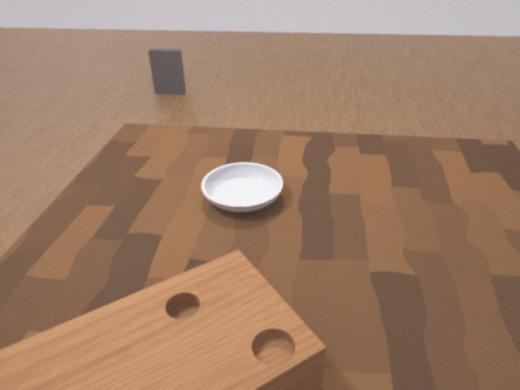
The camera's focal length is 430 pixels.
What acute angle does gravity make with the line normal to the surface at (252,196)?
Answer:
about 0°
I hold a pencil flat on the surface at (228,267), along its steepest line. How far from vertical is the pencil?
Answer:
about 90°
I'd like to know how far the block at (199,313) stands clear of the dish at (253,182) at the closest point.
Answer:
about 10.5 cm
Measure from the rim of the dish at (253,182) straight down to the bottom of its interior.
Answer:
about 1.5 cm
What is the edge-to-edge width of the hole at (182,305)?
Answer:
about 2.7 cm
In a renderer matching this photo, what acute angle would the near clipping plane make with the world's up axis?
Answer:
about 34°
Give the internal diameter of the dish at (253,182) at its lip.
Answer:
about 9.4 cm
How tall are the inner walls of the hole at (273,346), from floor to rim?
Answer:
about 0.9 cm
